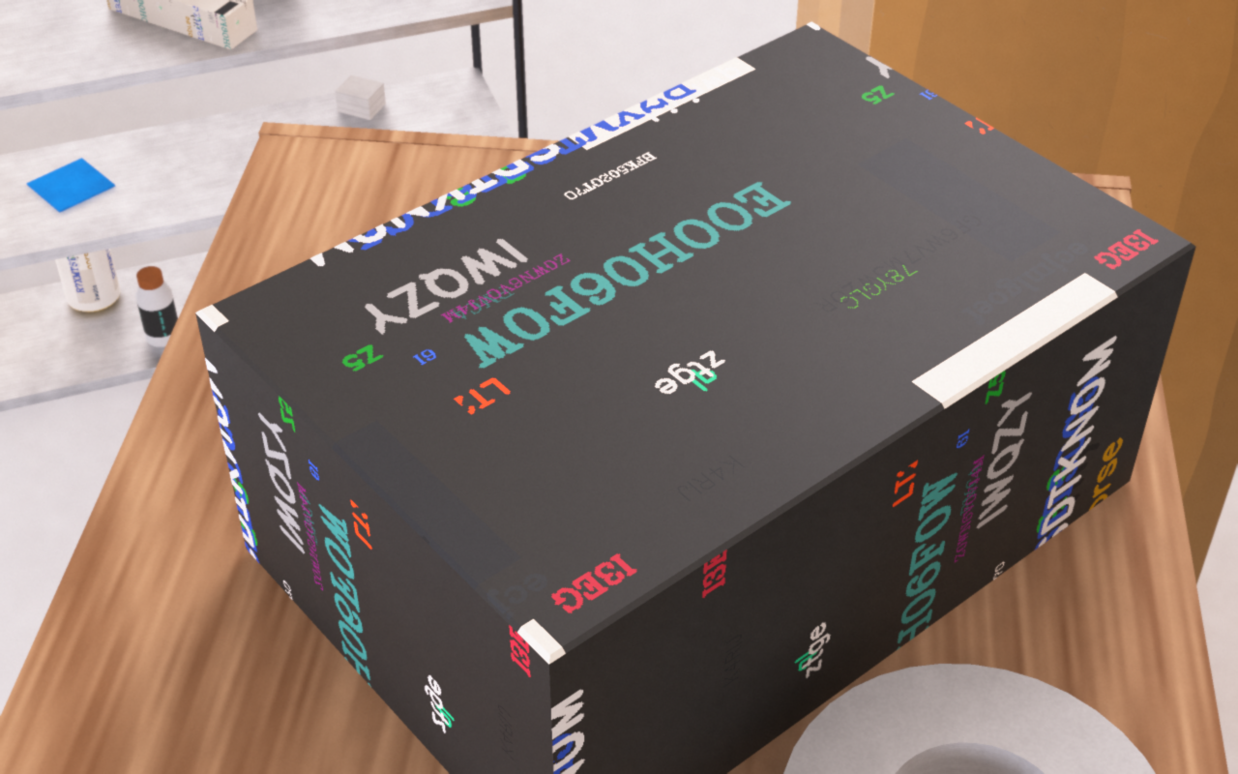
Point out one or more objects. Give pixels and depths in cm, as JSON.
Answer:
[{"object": "box", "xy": [690, 411], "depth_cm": 30.0}]

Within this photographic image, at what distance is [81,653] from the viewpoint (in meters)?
0.344

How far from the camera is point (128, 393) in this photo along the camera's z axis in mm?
2114

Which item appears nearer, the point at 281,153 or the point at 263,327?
the point at 263,327

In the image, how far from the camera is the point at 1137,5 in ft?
3.270

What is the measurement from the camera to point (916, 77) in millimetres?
1036

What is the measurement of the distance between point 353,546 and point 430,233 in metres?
0.064

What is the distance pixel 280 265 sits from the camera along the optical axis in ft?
1.418

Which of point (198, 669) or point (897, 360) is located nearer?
point (897, 360)

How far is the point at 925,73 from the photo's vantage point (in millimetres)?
1034

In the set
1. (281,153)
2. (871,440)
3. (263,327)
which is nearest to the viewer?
(871,440)

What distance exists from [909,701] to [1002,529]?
5.0 centimetres

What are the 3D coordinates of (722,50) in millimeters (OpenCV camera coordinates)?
(156, -508, 2667)

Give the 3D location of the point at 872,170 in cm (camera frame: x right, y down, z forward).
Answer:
(5.0, -4.3, 35.0)

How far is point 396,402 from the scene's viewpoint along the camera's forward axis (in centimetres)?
30.1

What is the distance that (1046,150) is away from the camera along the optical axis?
106.7 cm

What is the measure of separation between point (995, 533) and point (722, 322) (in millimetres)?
74

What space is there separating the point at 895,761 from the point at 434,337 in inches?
4.29
